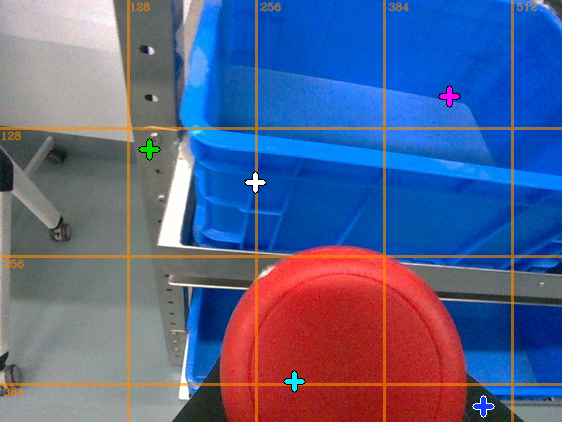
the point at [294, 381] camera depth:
64 mm
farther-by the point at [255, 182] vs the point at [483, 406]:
191 mm
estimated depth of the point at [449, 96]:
561 mm
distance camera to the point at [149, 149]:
403 mm
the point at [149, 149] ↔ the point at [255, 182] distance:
205 mm
